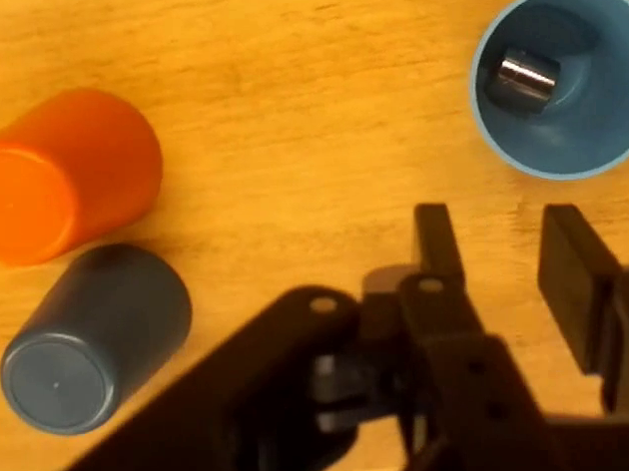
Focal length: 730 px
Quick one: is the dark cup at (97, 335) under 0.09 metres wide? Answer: yes
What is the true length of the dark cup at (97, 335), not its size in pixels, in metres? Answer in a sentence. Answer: I make the dark cup at (97, 335) about 0.105 metres.
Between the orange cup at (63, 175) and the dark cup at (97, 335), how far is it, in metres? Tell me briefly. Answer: roughly 0.073 metres
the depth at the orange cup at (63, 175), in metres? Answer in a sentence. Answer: The orange cup at (63, 175) sits about 0.308 metres away.
